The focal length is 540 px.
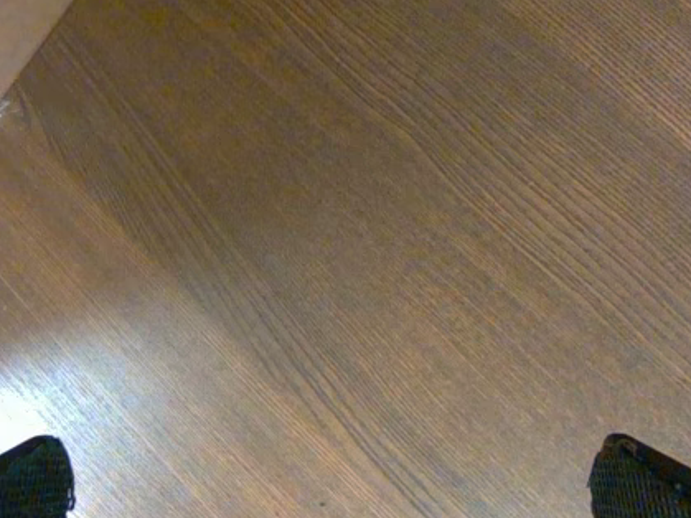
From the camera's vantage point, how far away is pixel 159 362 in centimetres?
37.5

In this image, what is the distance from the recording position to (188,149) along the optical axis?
376 millimetres

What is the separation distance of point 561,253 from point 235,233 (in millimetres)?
211

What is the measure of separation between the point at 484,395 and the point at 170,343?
215 mm

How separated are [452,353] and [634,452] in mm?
254

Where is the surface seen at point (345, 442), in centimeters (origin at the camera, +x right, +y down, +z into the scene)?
(0.0, 12.0, 34.7)

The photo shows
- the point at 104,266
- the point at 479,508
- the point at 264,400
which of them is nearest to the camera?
the point at 479,508

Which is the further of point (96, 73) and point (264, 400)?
point (96, 73)

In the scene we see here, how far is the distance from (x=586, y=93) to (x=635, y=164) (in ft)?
0.170

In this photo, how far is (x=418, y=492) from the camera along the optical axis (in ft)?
1.106

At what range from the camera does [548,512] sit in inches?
12.66

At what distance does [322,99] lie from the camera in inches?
14.09

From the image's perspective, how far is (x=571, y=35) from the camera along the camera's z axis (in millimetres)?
328

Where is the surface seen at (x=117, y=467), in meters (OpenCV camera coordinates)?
(-0.165, 0.151, 0.380)

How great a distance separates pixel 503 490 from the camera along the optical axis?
1.072ft

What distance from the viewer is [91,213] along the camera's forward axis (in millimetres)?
390

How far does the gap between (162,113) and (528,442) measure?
0.329 metres

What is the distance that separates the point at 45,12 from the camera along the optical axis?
0.390m

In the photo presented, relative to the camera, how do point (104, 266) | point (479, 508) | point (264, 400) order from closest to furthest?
point (479, 508) → point (264, 400) → point (104, 266)

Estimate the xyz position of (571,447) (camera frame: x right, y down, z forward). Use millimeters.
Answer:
(136, 114, 320)

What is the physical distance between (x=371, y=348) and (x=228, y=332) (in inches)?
3.92

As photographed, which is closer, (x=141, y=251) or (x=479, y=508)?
(x=479, y=508)

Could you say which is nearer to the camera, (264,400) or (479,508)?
(479,508)
